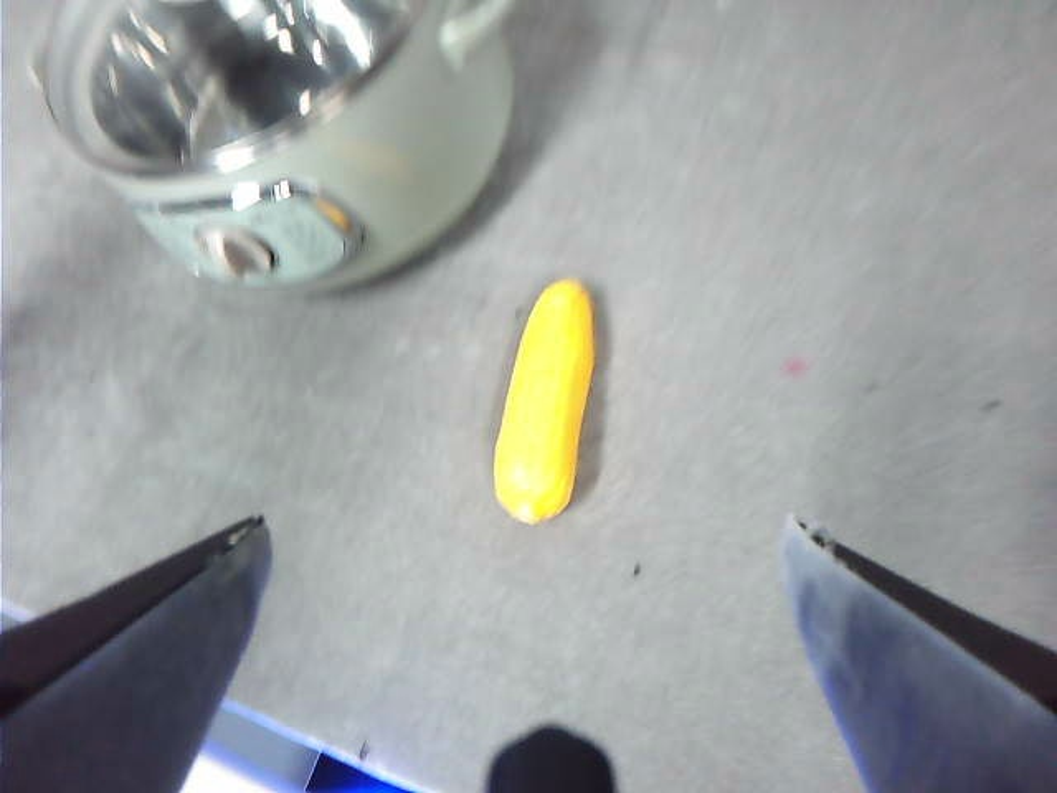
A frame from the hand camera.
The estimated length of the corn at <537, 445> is 13.5 centimeters.
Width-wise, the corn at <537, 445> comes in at 4.0 centimeters.
